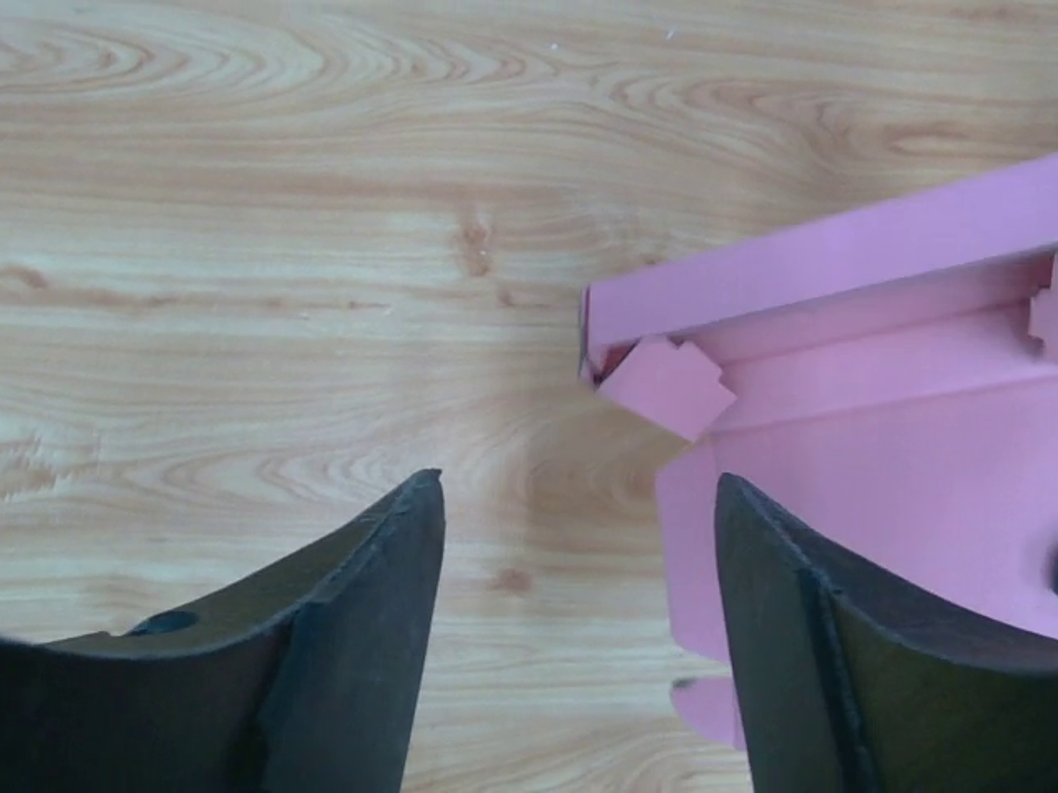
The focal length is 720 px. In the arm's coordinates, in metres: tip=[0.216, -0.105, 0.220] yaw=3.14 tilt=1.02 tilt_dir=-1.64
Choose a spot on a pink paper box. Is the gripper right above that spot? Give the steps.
Pink paper box: pixel (886, 356)
Going straight down, the gripper lands at: (530, 488)
Offset right in the picture ≈ 0.096 m
Offset up in the picture ≈ 0.039 m
Picture right, in the arm's axes = (cos(yaw), sin(yaw)) = (cos(3.14), sin(3.14)) = (-1.000, 0.002)
Picture up, in the arm's axes = (-sin(yaw), cos(yaw)) = (-0.002, -1.000)
Move = offset right × picture right + offset up × picture up = 0.096 × (-1.000, 0.002) + 0.039 × (-0.002, -1.000) = (-0.096, -0.039) m
New position = tip + move = (0.216, -0.105) + (-0.096, -0.039) = (0.120, -0.144) m
Length of the move = √((-0.096)² + (-0.039)²) = 0.104 m
Lined up (within 0.02 m)? 0.104 ≥ 0.02, so no
